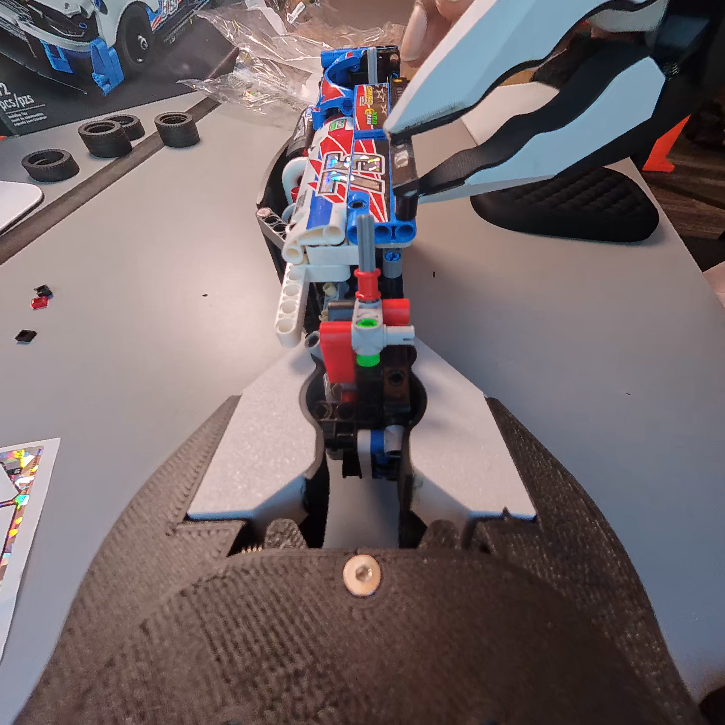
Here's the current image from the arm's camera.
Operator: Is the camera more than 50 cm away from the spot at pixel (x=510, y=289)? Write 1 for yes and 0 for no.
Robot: 0
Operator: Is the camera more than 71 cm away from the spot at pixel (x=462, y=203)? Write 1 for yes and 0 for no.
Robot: 0
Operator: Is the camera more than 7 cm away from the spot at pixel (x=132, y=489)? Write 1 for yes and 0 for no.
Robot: 1
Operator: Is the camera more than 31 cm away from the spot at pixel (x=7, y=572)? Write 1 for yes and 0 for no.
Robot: 0
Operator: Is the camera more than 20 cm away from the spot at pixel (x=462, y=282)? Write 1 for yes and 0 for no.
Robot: 1
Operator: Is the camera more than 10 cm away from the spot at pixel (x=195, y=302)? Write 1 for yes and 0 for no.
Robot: 1
